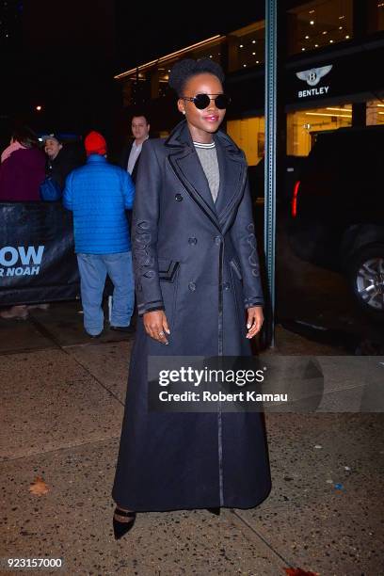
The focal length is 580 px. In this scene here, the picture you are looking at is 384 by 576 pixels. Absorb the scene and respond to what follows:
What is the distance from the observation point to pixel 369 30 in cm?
1917

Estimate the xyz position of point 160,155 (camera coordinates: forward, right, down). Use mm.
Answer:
(2650, -144, -604)

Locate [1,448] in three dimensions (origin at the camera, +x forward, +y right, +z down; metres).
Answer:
(3.75, -1.23, 1.04)

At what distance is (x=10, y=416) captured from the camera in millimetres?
4230

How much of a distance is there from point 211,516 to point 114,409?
4.96 feet

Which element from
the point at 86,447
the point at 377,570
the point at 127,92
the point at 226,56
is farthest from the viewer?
the point at 127,92

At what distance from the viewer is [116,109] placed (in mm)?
35188

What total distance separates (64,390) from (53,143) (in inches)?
139

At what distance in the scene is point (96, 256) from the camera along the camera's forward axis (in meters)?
5.86

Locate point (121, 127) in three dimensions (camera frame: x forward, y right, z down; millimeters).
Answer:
(34625, -4183, -9572)

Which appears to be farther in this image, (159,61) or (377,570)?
(159,61)

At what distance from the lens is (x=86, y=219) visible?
574 centimetres

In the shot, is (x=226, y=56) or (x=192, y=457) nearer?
(x=192, y=457)

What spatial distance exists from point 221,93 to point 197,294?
0.93 metres

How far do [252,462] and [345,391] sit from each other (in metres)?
2.11

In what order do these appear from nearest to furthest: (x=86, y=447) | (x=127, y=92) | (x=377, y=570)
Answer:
(x=377, y=570) → (x=86, y=447) → (x=127, y=92)

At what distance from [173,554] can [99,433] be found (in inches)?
54.8

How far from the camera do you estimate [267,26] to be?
5.21m

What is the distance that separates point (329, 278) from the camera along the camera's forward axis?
9.48 m

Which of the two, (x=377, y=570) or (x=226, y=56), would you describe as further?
(x=226, y=56)

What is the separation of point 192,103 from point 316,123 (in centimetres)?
2125

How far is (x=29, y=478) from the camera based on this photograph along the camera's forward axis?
339 cm

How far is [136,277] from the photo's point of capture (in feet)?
8.71
